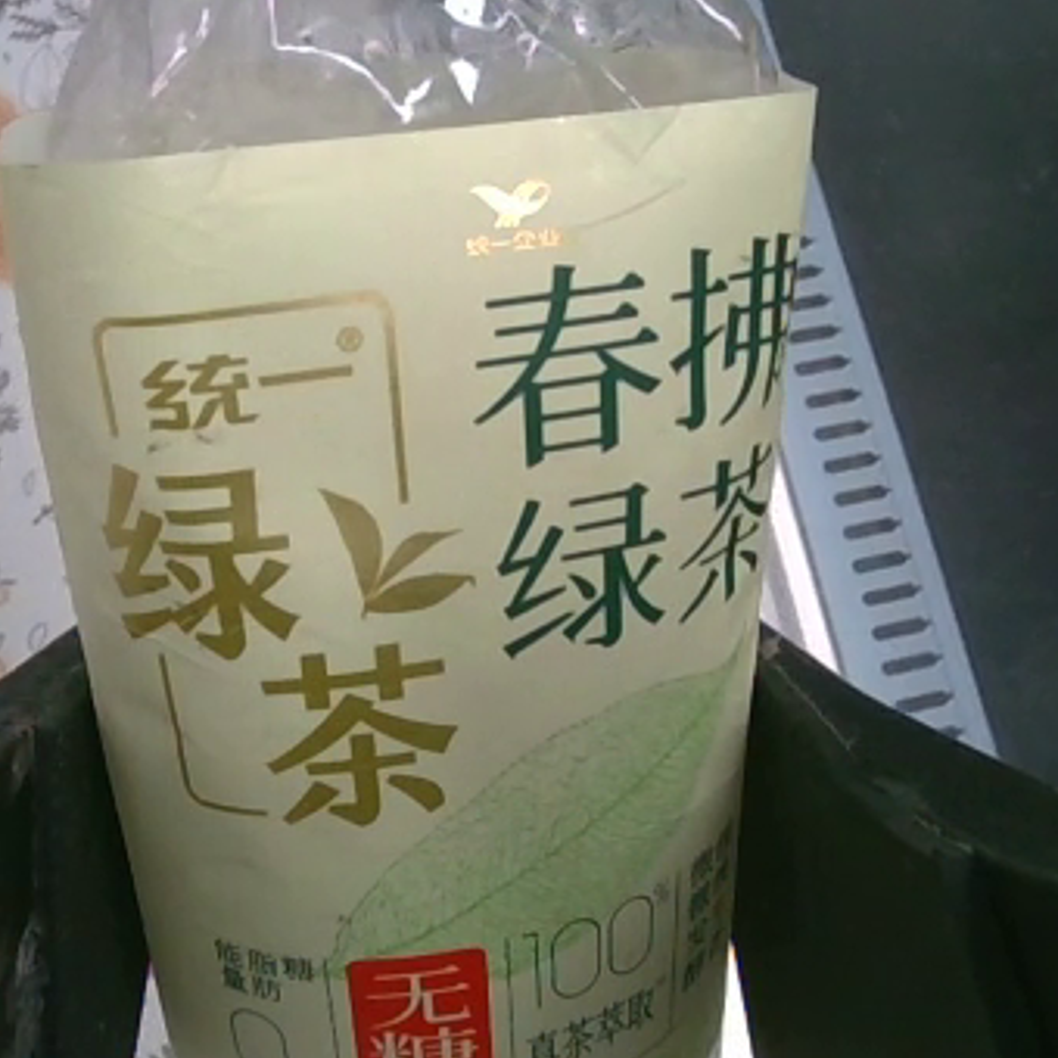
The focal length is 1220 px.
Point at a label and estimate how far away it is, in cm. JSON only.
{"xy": [409, 415], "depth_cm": 8.4}
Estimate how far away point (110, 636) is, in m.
0.096
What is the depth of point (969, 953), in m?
0.067
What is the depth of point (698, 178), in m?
0.085
